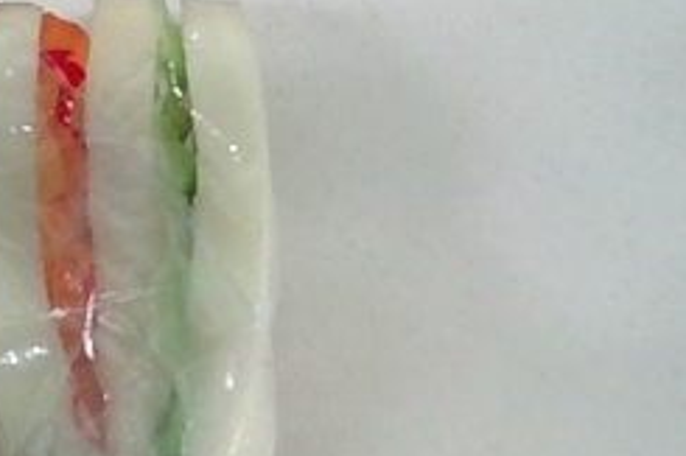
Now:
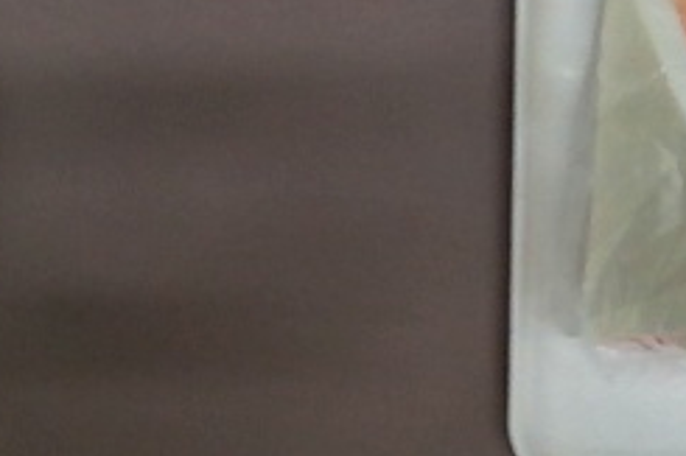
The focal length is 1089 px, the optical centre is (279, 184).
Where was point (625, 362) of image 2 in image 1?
out of view
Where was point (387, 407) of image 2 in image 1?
out of view
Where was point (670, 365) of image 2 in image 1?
out of view
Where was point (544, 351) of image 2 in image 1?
out of view
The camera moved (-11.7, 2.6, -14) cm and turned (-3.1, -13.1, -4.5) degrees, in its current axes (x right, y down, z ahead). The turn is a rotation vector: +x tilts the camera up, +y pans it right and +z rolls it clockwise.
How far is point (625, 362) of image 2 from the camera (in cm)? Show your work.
In image 1: out of view, so can't triangulate
Estimated depth ~ 39.6 cm
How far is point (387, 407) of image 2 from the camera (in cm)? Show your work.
In image 1: out of view, so can't triangulate
Estimated depth ~ 41.8 cm
